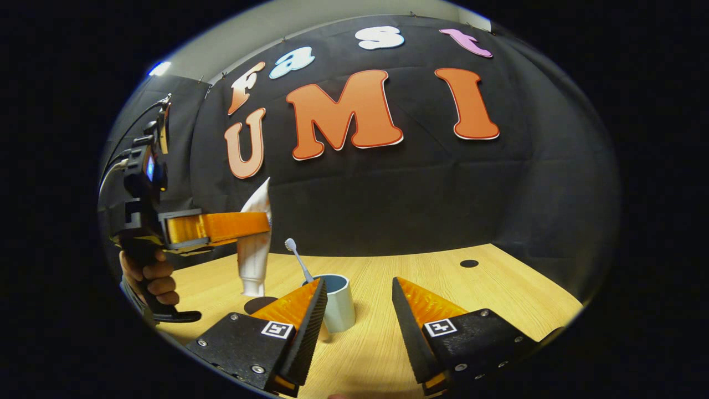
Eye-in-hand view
Is the surface at 214,196 or is the wooden desk located at 442,287 the farther one from the camera? Return JSON. Answer: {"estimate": "surface at 214,196"}
Point to a dark round coaster. Return JSON. Answer: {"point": [258, 303]}
Which is closer to the camera if you compare the surface at 453,111 and the surface at 384,244? Return JSON. Answer: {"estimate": "surface at 453,111"}
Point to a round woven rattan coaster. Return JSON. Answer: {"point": null}
closer to camera: the surface at 272,92 or the surface at 315,274? Return JSON. Answer: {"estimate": "surface at 315,274"}
the depth at the pale cup? Answer in centimetres. Return JSON. Answer: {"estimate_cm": 19.7}
